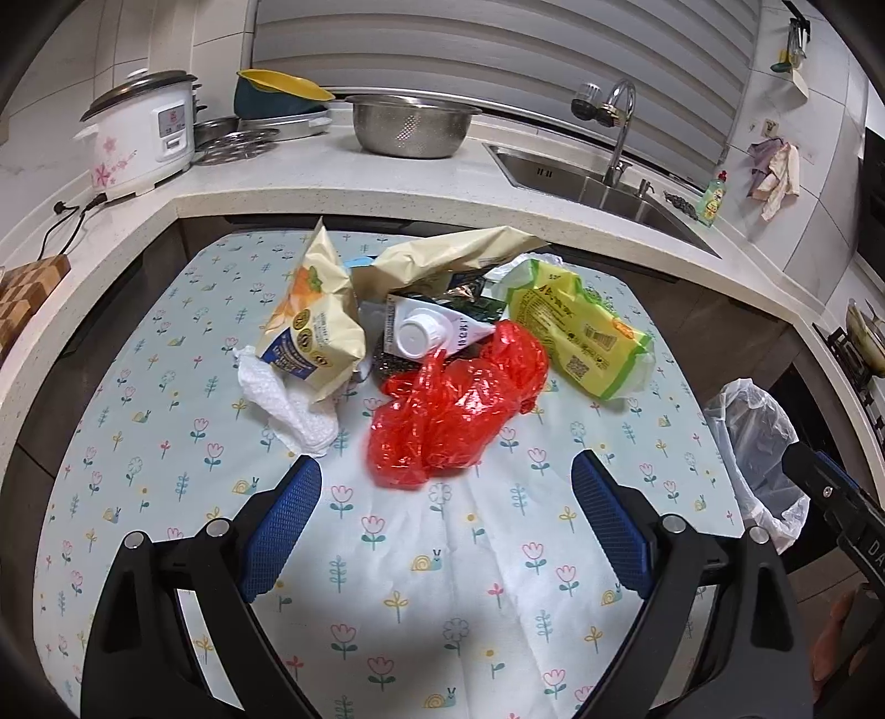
> Which one is farther, camera-wise: the dish soap bottle at [708, 206] or the red plastic bag at [441, 418]?
The dish soap bottle.
> Could you tell me the width of the white cap at [422, 331]? A rough figure will do.
3 centimeters.
> Report the longest visible dimension of the white cap at [422, 331]. A rough figure will do.
4 centimeters.
> What depth would a depth sensor at the camera report for the flowered table cloth at [471, 595]? A rough figure will do.
18 centimeters.
